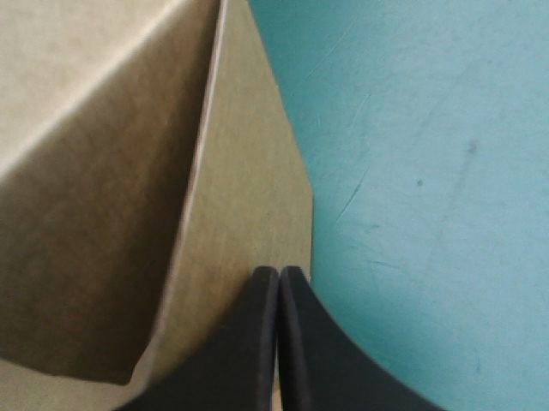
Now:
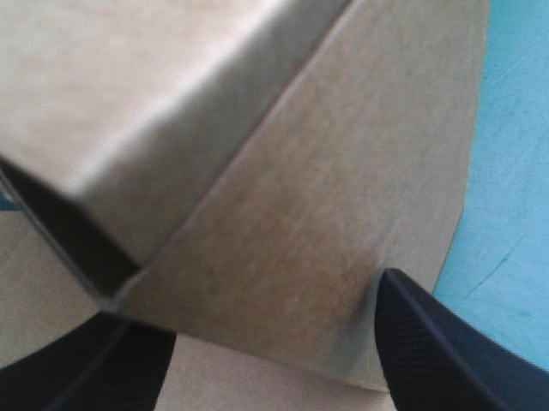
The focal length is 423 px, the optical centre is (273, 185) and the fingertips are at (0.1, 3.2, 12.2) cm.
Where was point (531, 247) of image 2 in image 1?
[373, 177]
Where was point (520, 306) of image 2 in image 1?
[372, 222]
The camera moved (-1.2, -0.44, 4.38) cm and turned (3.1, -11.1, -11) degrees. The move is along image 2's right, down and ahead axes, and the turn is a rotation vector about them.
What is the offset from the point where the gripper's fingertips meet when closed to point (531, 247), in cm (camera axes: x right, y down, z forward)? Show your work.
In image 1: (373, 177)
Lens distortion: small
Without the rotation = (373, 177) rotated by (-3.1, 11.1, 11) degrees = (462, 229)
Disparity in x = 462 - 531 = -69 px
Pixels from centre = 462 - 273 = 189 px
Depth = (focal length · move right - pixels from centre · move ahead) / disparity = (423 · (-1.2) - 189 · 4.38) / (-69) = (-507.6 - 827.82) / (-69) = -1335.42 / (-69) = 19.4 cm
Right of the camera = (x - centre x) · depth / focal length = (531 - 273) · 19.4 / 423 = 11.8 cm
Down from the camera = (y - centre y) · depth / focal length = (247 - 185) · 19.4 / 423 = 2.8 cm
From the fingertips = (right, down, depth) - fingertips = (11.8, 2.8, 19.4) - (0.1, 3.2, 12.2) = (11.7, -0.4, 7.2) cm
Between the fingers? no
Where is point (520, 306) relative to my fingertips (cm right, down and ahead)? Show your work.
In image 1: (372, 222)
Lens distortion: small
Without the rotation = (372, 222) rotated by (-3.1, 11.1, 11) degrees = (452, 276)
Disparity in x = 452 - 520 = -68 px
Pixels from centre = 452 - 273 = 179 px
Depth = (focal length · move right - pixels from centre · move ahead) / disparity = (423 · (-1.2) - 179 · 4.38) / (-68) = (-507.6 - 784.02) / (-68) = -1291.62 / (-68) = 19.0 cm
Right of the camera = (x - centre x) · depth / focal length = (520 - 273) · 19.0 / 423 = 11.1 cm
Down from the camera = (y - centre y) · depth / focal length = (306 - 185) · 19.0 / 423 = 5.4 cm
From the fingertips = (right, down, depth) - fingertips = (11.1, 5.4, 19.0) - (0.1, 3.2, 12.2) = (11.0, 2.2, 6.8) cm
Between the fingers? no
